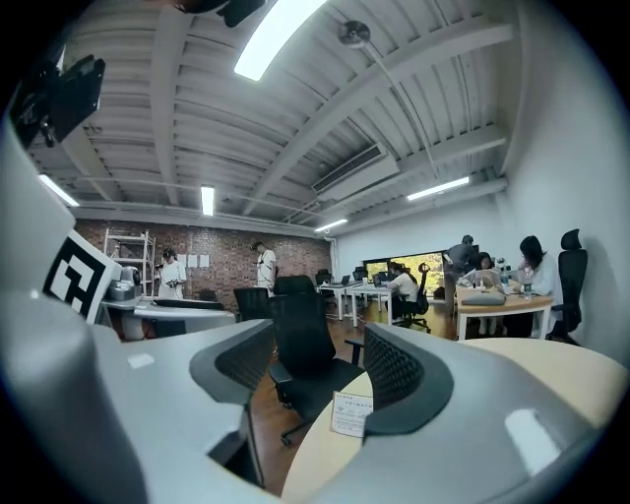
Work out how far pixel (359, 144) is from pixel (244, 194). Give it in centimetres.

253.1 centimetres

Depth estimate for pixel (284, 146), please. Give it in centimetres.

186.5 centimetres

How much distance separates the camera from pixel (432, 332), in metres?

1.763 metres

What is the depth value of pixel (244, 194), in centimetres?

301.1 centimetres

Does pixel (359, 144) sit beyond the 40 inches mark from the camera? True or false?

true

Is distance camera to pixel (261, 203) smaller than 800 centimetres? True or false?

true

